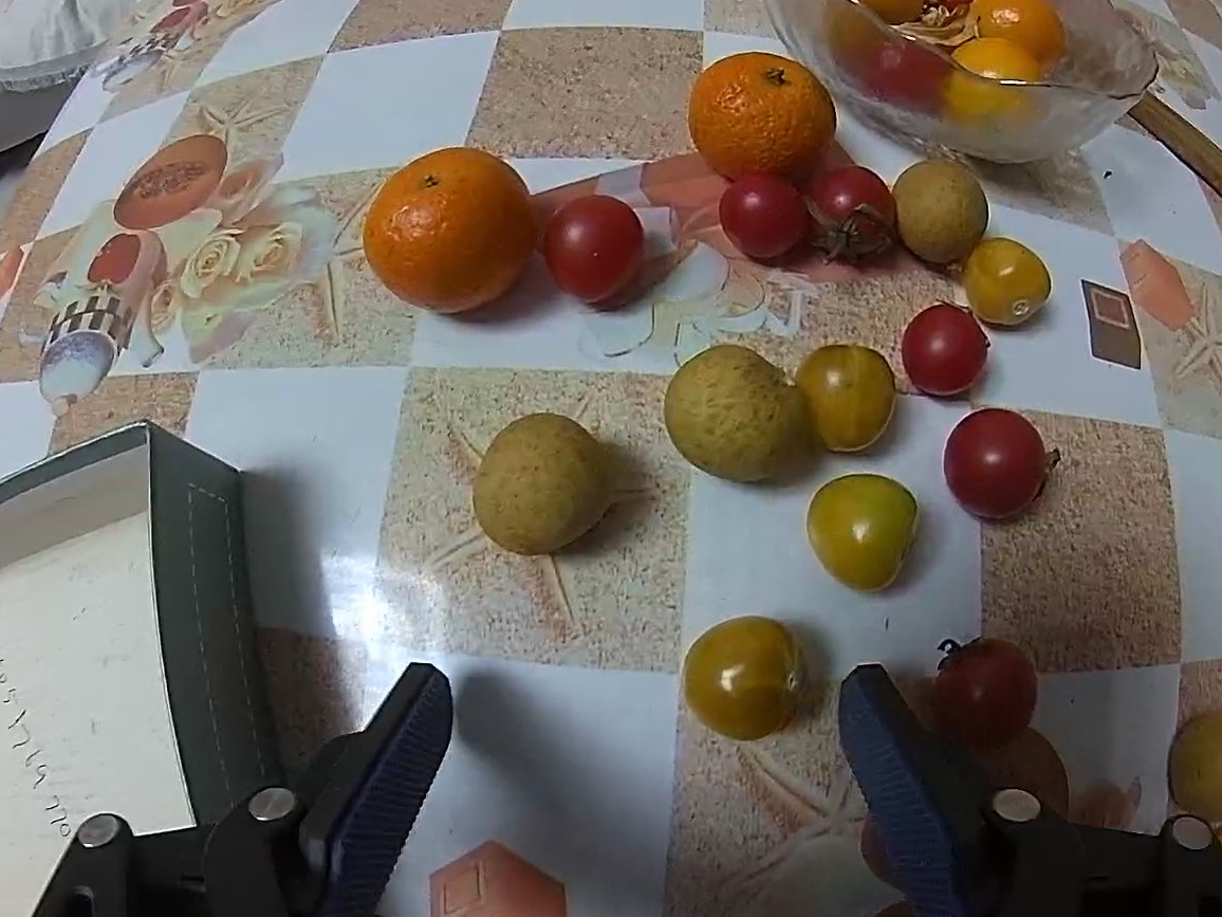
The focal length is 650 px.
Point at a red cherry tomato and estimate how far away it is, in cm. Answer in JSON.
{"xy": [593, 243], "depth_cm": 13.1}
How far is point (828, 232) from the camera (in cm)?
13.7
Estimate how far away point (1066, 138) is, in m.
0.128
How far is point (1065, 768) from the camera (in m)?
0.119
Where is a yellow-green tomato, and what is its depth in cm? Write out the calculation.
Pixel: (863, 519)
Edges: (835, 578), (883, 476)
Span in pixels = sqrt((883 - 835)^2 + (578 - 476)^2) = 113 px
True span: about 2.1 cm
Depth = focal length * true span / span in pixels = 650 * 2.1 / 113 = 12.1 cm
